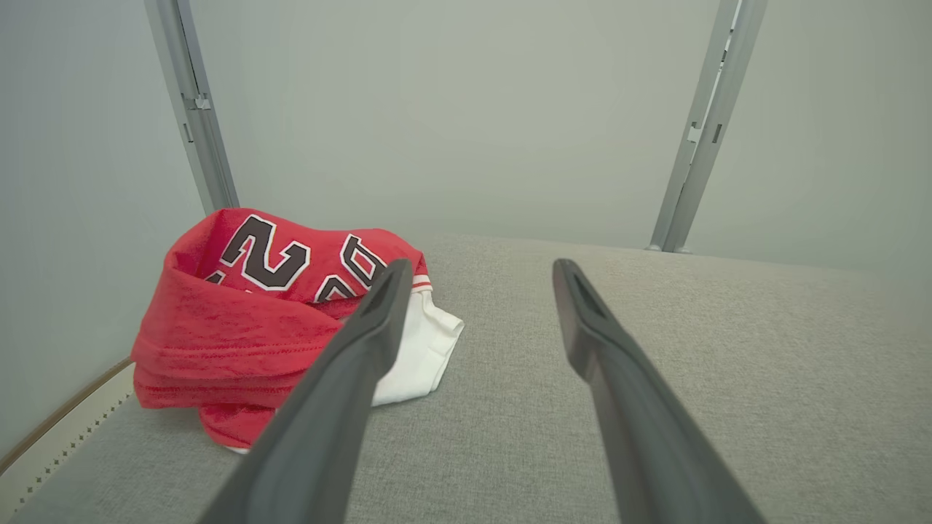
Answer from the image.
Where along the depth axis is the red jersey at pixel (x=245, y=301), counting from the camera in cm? 20.7 cm
